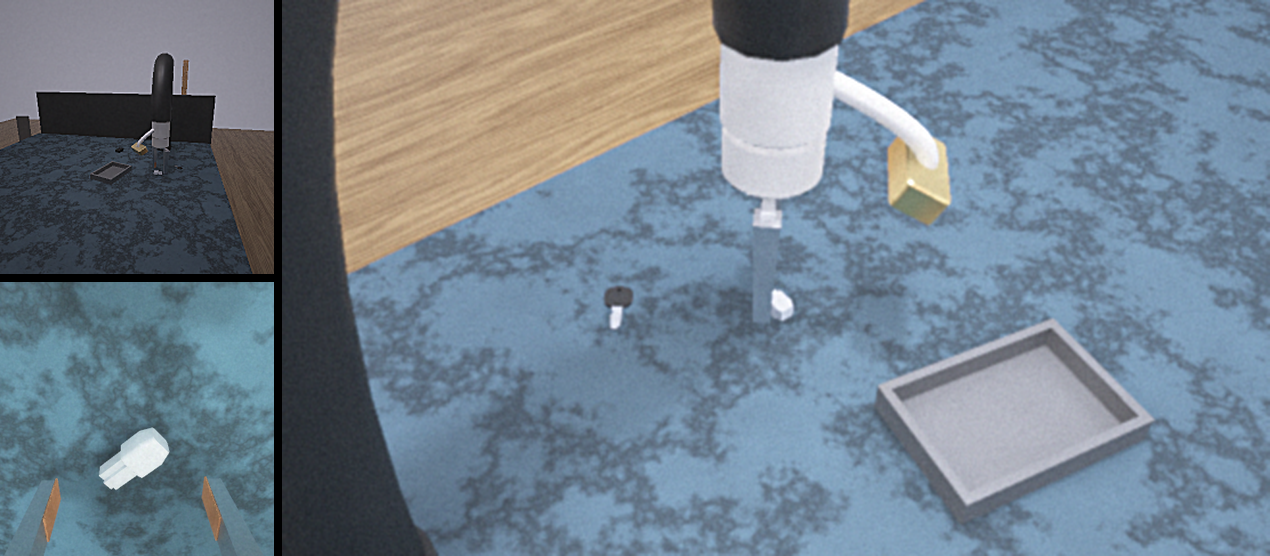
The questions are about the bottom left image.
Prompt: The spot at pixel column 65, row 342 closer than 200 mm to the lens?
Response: yes

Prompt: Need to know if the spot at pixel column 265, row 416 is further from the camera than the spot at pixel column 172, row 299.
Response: yes

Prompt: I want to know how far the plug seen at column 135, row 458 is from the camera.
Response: 127 mm

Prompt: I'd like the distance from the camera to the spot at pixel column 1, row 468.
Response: 144 mm

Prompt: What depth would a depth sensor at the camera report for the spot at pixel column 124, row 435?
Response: 137 mm

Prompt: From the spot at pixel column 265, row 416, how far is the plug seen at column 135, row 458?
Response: 62 mm

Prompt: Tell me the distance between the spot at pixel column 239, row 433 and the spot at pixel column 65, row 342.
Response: 89 mm

